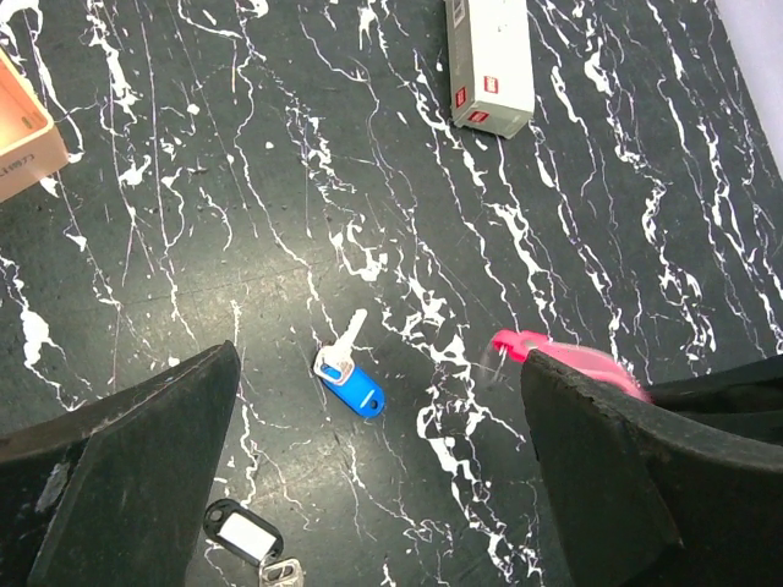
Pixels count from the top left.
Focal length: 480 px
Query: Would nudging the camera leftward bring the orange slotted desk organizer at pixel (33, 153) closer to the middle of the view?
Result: yes
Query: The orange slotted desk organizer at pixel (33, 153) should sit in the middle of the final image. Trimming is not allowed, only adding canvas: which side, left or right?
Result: left
